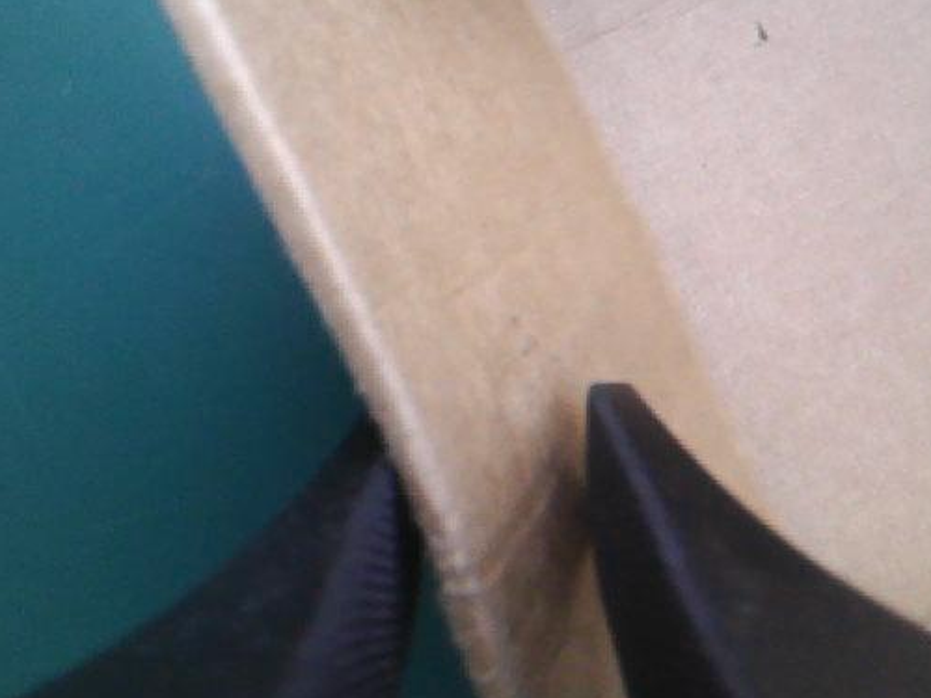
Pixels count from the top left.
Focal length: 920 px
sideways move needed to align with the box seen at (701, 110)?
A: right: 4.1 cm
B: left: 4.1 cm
A
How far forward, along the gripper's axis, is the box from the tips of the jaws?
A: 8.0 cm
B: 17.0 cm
A
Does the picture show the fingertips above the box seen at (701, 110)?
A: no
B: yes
A
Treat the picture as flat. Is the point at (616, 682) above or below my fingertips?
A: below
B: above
A
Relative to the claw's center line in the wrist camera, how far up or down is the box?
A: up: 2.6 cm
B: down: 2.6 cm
A
